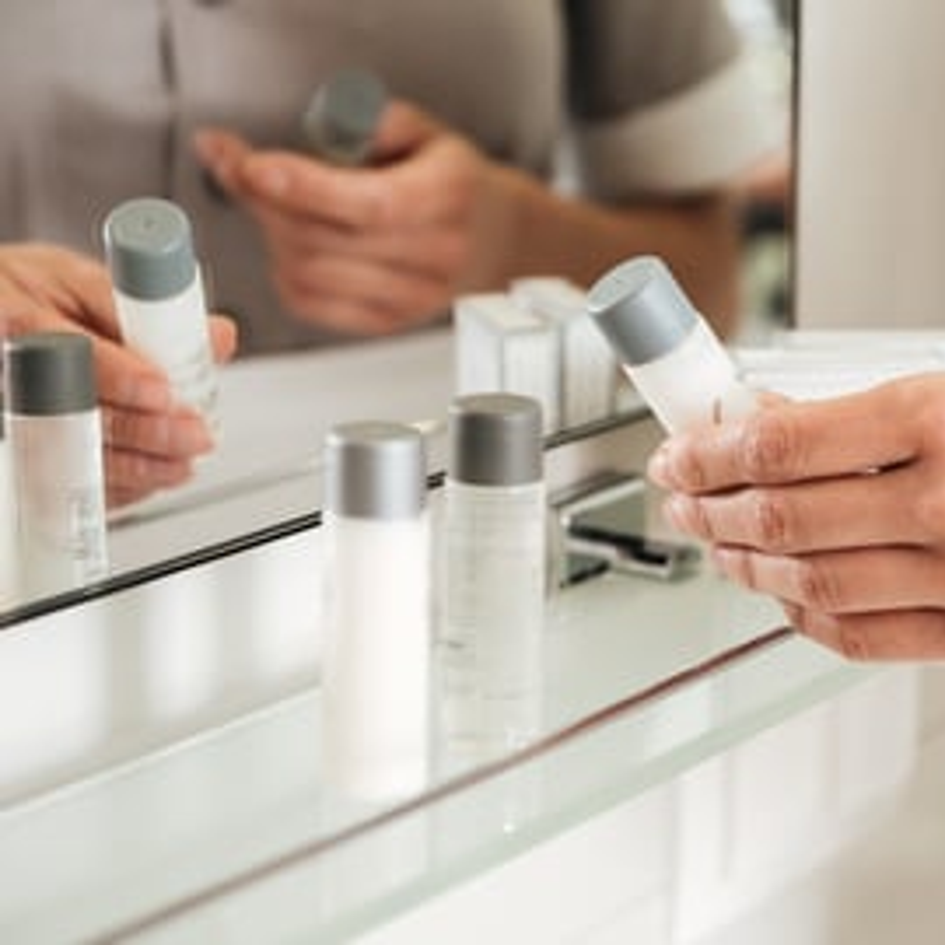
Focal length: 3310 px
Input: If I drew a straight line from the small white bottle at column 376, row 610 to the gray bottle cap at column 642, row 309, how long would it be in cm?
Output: 9.0 centimetres
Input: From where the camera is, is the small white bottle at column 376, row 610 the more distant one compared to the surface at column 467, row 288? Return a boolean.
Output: false
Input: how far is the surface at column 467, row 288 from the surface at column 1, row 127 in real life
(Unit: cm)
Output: 17.7 centimetres
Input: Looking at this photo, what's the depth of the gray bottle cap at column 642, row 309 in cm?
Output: 75.1 centimetres
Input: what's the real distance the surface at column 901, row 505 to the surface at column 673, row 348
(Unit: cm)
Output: 7.1 centimetres
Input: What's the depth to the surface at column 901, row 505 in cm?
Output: 72.6 centimetres
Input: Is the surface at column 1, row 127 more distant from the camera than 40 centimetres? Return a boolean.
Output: true
